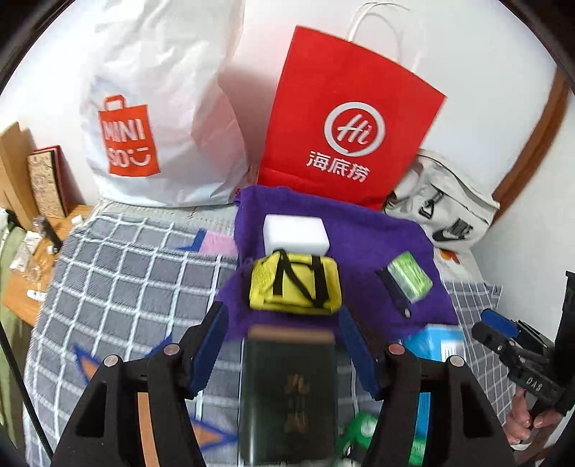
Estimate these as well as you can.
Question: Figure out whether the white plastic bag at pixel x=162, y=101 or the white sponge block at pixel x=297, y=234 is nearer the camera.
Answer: the white plastic bag

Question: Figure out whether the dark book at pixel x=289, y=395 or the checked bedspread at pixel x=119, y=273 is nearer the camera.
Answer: the dark book

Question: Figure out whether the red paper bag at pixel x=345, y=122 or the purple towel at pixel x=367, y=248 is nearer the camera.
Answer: the red paper bag

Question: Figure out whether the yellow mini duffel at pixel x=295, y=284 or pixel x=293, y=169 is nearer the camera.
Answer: the yellow mini duffel at pixel x=295, y=284

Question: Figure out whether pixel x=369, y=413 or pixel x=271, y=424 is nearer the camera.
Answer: pixel x=271, y=424

